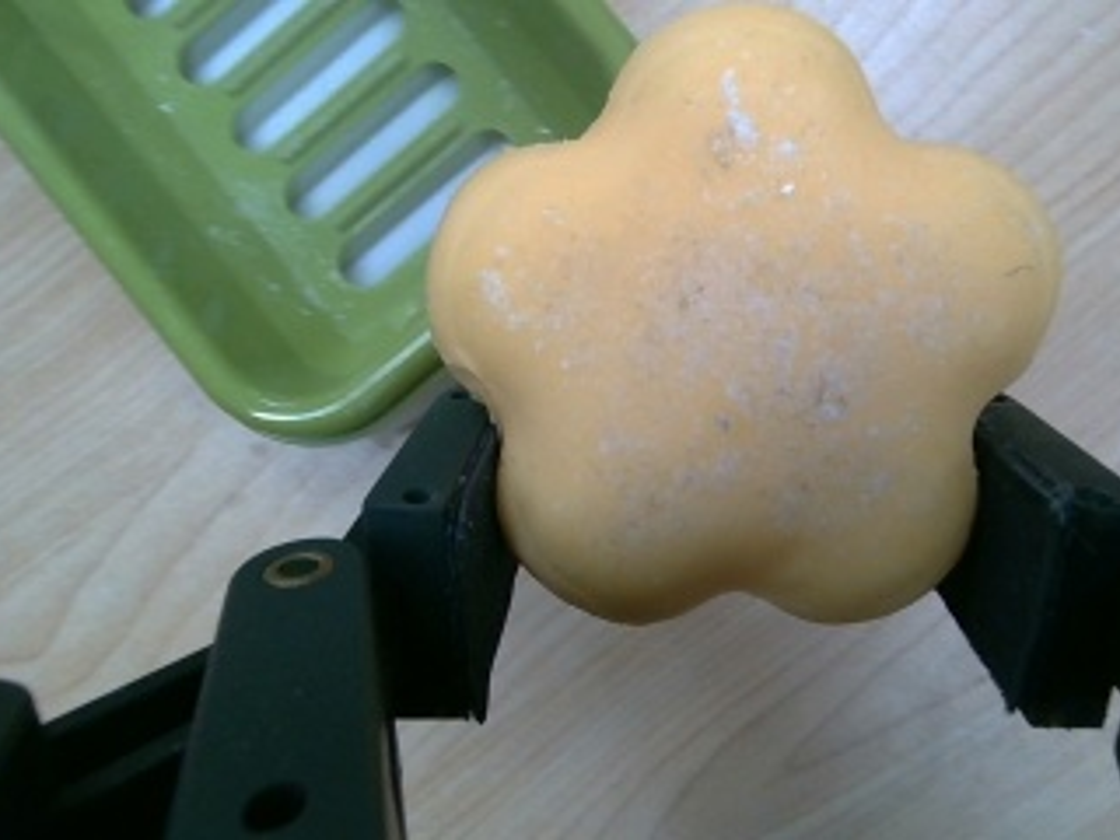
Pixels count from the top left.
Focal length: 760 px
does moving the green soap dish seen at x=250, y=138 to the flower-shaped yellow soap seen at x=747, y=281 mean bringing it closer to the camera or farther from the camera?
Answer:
closer
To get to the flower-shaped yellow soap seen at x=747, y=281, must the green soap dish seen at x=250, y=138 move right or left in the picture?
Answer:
right
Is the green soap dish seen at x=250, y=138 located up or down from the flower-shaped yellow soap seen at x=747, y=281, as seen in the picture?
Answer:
up
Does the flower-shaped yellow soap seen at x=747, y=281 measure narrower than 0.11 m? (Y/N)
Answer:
Y
